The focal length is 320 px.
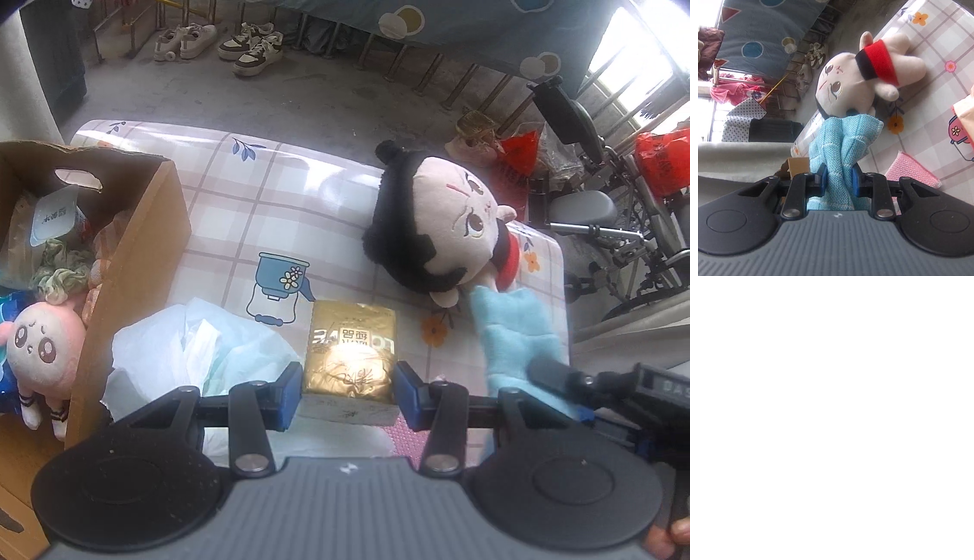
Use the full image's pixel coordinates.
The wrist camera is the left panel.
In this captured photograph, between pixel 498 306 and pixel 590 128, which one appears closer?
pixel 498 306

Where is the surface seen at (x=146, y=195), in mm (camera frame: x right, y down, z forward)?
(-145, -72, 192)

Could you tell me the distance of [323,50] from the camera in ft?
3.583

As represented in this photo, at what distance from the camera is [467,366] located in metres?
0.333

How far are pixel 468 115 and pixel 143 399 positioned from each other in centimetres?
128.6

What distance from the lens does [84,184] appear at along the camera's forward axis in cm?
23.1

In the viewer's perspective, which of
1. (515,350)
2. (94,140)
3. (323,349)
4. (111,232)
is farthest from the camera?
(94,140)

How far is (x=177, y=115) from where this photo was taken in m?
0.829

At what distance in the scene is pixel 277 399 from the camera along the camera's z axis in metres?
0.099

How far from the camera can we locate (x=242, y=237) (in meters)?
0.317

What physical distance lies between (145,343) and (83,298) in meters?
0.152

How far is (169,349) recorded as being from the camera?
14.2 centimetres

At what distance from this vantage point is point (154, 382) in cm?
13.3

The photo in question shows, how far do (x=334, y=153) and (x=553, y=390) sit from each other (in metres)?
0.938

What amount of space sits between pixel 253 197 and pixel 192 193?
0.072 meters

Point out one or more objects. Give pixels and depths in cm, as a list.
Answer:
- gold packet (352, 351): 14.1 cm
- tabletop (277, 206): 33.6 cm

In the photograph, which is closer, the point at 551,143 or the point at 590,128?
the point at 590,128

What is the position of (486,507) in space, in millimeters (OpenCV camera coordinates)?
(25, 38, 45)
